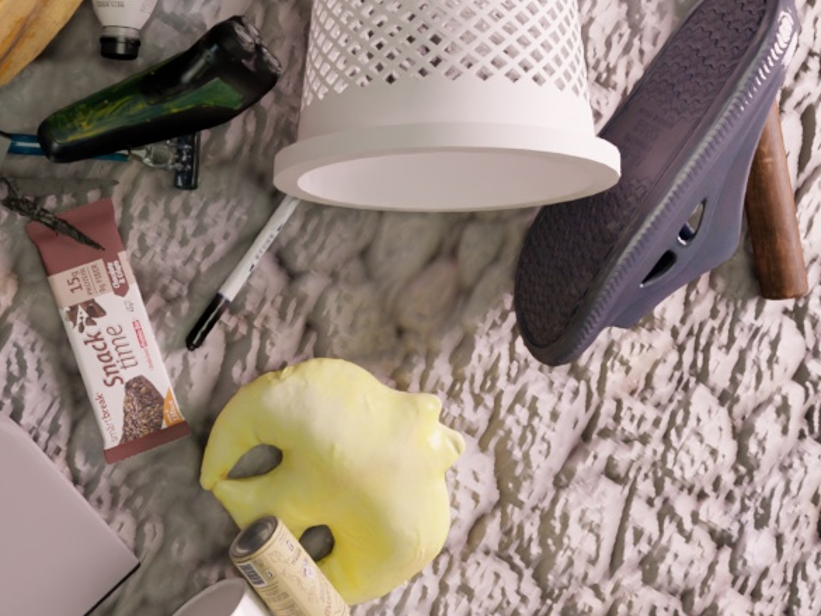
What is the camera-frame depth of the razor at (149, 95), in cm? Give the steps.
Edge pixels: (50, 160), (264, 44)
Physical size across the view ≈ 14.5 cm
Size in the image = √((264 − 50)² + (160 − 44)²) = 243 px
Focal length ≈ 1290 px
Distance from the camera = focal length × physical size / size in the image = 1290 × 14.5 / 243 = 77.0 cm
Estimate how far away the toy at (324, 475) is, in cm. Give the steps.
Edge pixels: (235, 392), (445, 541)
Physical size across the view ≈ 16.0 cm
Size in the image = √((445 − 235)² + (541 − 392)²) = 257 px
Distance from the camera = focal length × physical size / size in the image = 1290 × 16.0 / 257 = 80.3 cm
